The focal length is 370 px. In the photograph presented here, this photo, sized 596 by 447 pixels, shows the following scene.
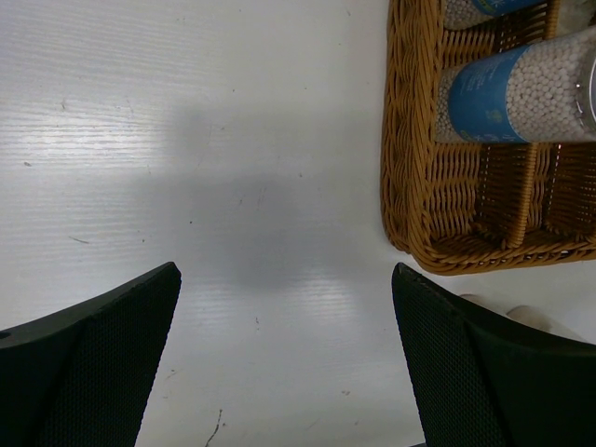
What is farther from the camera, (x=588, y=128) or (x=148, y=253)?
(x=148, y=253)

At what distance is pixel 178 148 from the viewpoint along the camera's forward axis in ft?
0.844

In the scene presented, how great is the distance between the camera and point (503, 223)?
30.6cm

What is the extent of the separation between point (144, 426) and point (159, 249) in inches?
5.95

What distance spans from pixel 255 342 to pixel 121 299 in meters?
0.220

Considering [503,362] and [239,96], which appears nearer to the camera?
[503,362]

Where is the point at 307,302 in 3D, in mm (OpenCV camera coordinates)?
(8, 65, 315)

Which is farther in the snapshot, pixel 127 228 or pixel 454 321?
pixel 127 228

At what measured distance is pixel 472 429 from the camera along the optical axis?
7.9cm

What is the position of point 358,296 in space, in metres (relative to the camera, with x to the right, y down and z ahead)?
(0.055, 0.063, 0.329)

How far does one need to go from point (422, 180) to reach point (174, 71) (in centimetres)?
18.4

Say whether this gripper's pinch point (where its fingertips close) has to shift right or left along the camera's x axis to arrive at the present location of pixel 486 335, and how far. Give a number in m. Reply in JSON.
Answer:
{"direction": "right", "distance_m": 0.046}

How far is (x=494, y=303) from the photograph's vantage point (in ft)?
1.255

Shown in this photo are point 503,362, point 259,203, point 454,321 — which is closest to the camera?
point 503,362

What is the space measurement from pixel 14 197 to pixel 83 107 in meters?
0.073

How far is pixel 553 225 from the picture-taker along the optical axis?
1.155ft

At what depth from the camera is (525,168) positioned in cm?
28.2

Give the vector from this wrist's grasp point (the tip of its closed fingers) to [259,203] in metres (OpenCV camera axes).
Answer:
(-0.024, -0.035, 0.134)

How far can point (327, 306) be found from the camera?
1.057ft

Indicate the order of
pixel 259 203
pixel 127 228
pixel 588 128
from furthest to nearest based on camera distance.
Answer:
pixel 259 203 → pixel 127 228 → pixel 588 128

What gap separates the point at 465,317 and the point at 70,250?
25.6 centimetres

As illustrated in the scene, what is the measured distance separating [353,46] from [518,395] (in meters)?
0.274

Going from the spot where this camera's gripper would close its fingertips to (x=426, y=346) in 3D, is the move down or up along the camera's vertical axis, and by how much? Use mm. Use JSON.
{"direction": "down", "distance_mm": 19}

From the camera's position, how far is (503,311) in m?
0.390

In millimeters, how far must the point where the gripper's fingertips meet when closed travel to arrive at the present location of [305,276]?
162

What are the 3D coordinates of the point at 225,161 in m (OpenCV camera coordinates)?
(-0.053, -0.048, 0.269)

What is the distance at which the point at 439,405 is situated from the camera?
0.319 ft
